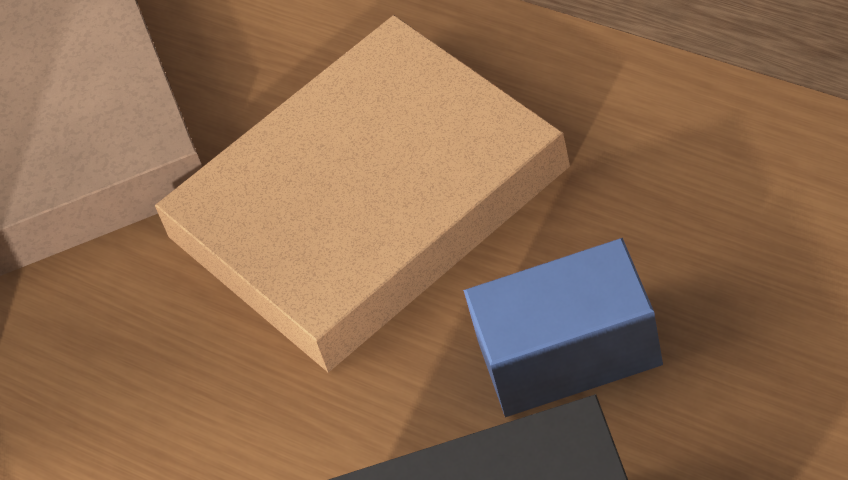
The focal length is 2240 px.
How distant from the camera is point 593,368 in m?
1.081

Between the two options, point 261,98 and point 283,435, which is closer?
point 283,435

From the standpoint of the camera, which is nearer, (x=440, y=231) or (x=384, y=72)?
(x=440, y=231)

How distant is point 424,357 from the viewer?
112.4 centimetres

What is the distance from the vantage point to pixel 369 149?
117.5 centimetres

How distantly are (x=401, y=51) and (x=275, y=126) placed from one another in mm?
81

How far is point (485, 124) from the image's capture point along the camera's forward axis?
1171 millimetres

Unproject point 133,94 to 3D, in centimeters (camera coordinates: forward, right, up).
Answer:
(122.3, -15.8, 7.9)

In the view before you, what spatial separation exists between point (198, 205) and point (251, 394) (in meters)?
0.110

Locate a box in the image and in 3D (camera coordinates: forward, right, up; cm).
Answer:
[363, 190], at (115.9, -3.1, 2.6)

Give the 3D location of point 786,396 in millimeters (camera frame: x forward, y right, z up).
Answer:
(1072, 173, -75)

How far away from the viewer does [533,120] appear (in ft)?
3.829

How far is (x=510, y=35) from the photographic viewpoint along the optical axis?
1.247 m

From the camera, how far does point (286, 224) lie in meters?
1.154

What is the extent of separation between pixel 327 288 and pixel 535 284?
0.112m

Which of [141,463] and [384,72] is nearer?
[141,463]

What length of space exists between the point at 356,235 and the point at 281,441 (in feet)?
0.371

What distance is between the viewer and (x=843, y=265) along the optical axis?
1112mm
